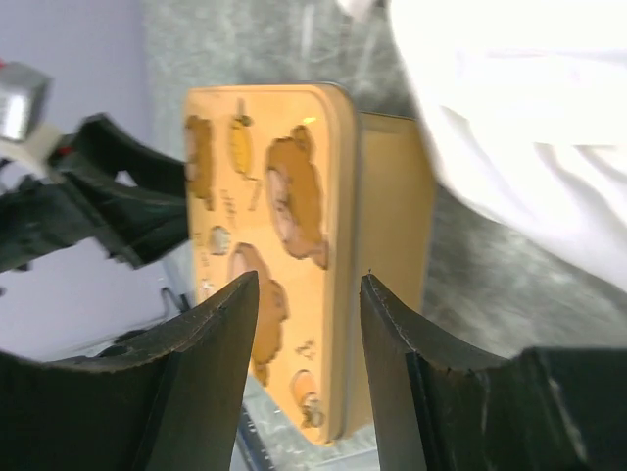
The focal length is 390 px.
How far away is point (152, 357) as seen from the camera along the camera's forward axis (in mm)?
70

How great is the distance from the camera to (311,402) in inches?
7.76

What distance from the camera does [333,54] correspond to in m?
0.227

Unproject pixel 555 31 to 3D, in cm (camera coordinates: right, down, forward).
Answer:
(6.0, -5.1, 9.6)

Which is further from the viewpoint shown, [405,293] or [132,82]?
[132,82]

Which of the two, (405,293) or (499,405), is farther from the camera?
(405,293)

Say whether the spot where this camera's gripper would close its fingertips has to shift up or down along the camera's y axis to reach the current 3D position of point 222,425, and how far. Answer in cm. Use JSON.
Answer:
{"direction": "down", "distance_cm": 3.2}

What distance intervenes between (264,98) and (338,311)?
0.103m

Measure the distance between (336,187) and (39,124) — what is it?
0.820 feet

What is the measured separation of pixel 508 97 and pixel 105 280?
0.955m

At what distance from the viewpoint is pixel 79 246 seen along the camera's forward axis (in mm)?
805

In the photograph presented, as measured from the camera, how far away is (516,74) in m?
0.110

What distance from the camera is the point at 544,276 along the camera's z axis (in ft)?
0.490

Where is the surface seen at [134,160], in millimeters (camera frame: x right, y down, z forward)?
(-165, -65, 340)

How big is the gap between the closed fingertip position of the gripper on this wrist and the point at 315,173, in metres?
0.044

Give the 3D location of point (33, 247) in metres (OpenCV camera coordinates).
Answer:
(-0.234, 0.012, 0.310)

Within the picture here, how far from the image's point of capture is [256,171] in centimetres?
20.4

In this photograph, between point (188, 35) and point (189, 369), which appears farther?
point (188, 35)

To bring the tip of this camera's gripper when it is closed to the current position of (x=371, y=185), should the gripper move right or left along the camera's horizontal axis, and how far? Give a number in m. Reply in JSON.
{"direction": "right", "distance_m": 0.026}

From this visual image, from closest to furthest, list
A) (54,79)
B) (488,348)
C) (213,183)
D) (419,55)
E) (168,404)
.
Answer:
(168,404) → (419,55) → (488,348) → (213,183) → (54,79)

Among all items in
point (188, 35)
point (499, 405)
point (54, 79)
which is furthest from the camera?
point (54, 79)

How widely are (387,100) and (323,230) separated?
84 millimetres

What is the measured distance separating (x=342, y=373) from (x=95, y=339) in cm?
97.7

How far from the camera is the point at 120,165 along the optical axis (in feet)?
1.112

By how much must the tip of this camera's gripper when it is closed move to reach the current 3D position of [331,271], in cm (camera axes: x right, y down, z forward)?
(1.0, -0.3, 1.3)

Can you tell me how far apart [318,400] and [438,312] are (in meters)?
0.076

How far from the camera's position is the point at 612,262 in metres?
0.105
